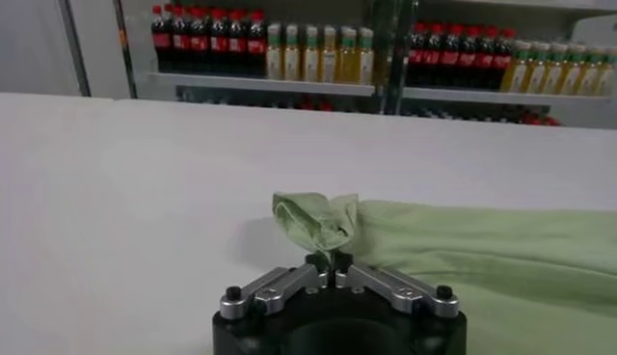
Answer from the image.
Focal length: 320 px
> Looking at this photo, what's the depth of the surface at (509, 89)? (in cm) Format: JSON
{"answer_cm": 129.2}
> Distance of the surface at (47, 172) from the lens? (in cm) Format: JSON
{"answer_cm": 34.6}
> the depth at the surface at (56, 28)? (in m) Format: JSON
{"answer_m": 1.717}
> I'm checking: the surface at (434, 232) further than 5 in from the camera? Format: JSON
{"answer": true}
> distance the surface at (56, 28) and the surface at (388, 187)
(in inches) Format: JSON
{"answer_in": 85.2}
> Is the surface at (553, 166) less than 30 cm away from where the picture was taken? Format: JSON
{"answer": false}
